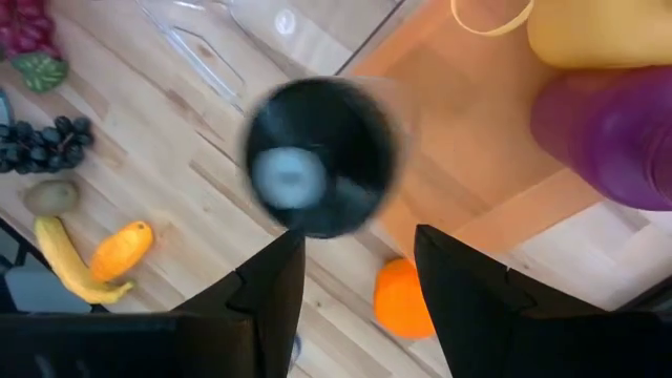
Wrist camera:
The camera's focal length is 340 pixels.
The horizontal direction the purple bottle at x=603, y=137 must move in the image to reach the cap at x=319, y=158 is left.
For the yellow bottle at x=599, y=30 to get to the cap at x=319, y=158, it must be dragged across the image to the left.
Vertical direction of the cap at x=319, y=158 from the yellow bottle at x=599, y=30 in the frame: down
